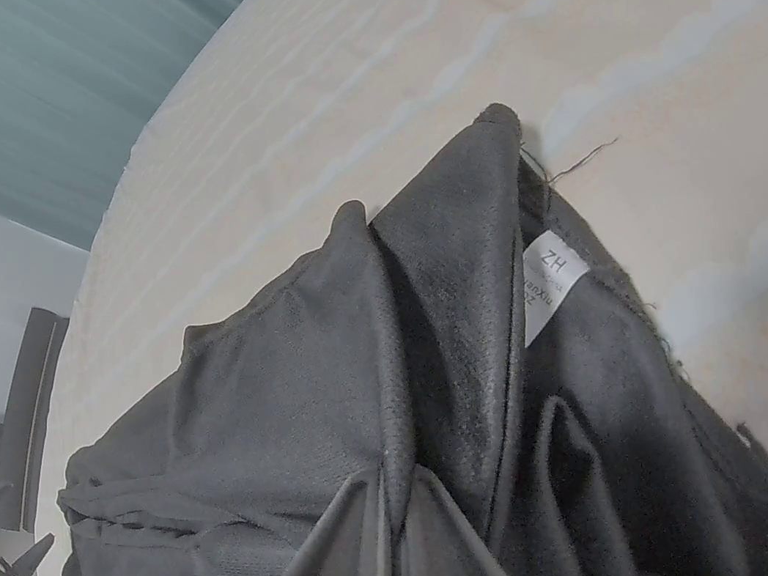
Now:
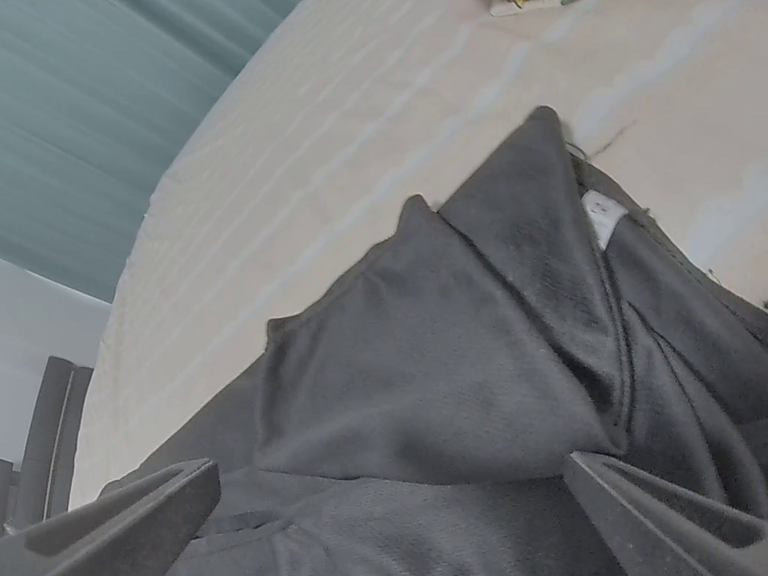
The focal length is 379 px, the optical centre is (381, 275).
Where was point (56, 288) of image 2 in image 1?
[40, 239]
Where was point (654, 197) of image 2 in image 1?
[629, 248]
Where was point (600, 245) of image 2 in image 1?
[541, 309]
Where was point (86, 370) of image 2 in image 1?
[66, 323]
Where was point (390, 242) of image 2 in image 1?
[317, 255]
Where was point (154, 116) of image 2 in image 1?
[140, 65]
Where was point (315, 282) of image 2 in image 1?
[248, 280]
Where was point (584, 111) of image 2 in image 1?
[556, 114]
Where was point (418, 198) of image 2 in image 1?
[354, 205]
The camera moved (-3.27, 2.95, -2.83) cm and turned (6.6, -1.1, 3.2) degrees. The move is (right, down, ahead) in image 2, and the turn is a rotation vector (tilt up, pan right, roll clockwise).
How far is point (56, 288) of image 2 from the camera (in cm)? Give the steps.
Match in image 1: (40, 239)
Lens distortion: too large to triangulate
Depth ≈ 190.5 cm
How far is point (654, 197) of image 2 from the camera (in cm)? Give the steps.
Match in image 1: (629, 248)
Lens distortion: too large to triangulate
Depth ≈ 12.5 cm
